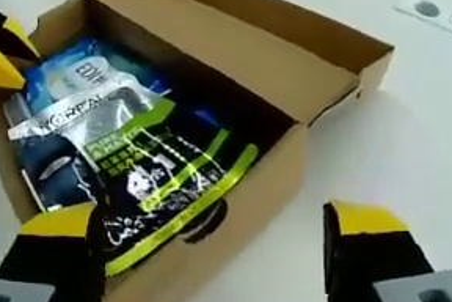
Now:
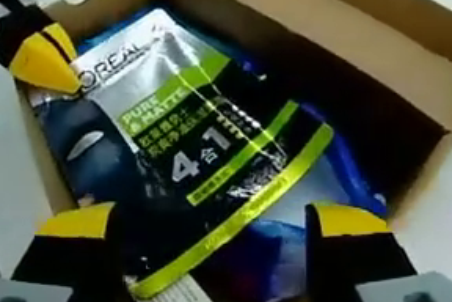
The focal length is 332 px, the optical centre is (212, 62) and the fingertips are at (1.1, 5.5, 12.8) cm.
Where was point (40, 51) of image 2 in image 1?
out of view
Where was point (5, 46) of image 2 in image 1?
out of view
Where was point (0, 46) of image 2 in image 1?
out of view
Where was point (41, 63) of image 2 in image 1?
out of view
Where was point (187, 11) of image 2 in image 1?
[118, 39]
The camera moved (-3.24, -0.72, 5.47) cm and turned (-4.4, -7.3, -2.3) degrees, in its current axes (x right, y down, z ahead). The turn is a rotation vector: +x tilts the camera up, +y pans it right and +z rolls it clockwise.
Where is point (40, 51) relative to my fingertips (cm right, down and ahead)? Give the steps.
In image 1: out of view, so can't triangulate
Depth by eye ≈ 18.3 cm
Right of the camera ≈ -10.5 cm
Down from the camera ≈ -0.7 cm
Offset = (right, down, depth) − fingertips = (-10.5, -0.7, 18.3) − (1.1, 5.5, 12.8) = (-11.6, -6.2, 5.5) cm
Between the fingers? no
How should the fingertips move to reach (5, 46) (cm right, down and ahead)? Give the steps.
In image 1: out of view, so can't triangulate
Depth by eye ≈ 17.4 cm
Right of the camera ≈ -12.6 cm
Down from the camera ≈ -0.9 cm
Offset = (right, down, depth) − fingertips = (-12.6, -0.9, 17.4) − (1.1, 5.5, 12.8) = (-13.7, -6.4, 4.6) cm
Between the fingers? no
